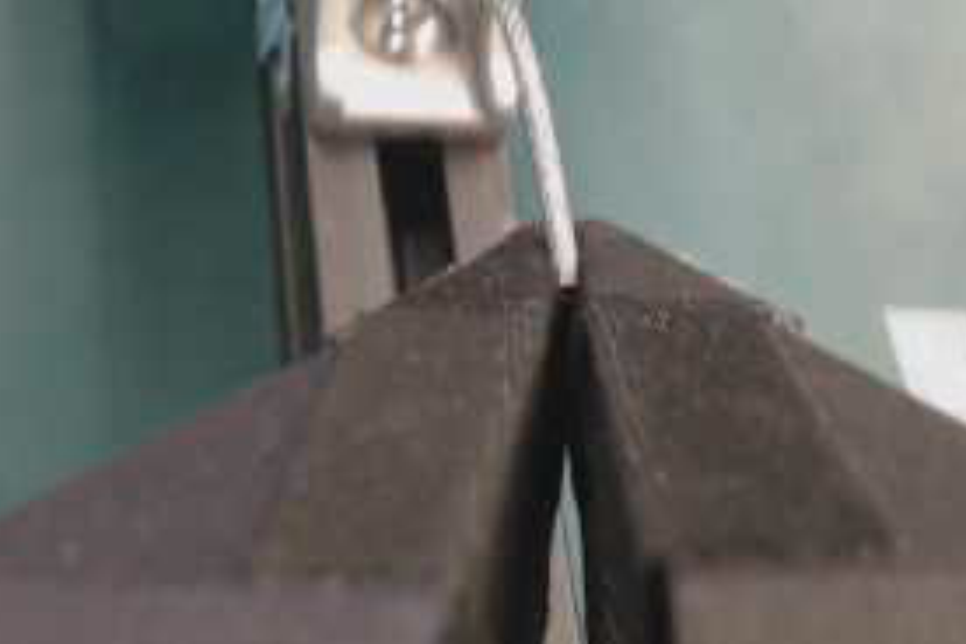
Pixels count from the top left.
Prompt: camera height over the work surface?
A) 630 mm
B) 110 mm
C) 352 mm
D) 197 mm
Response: D

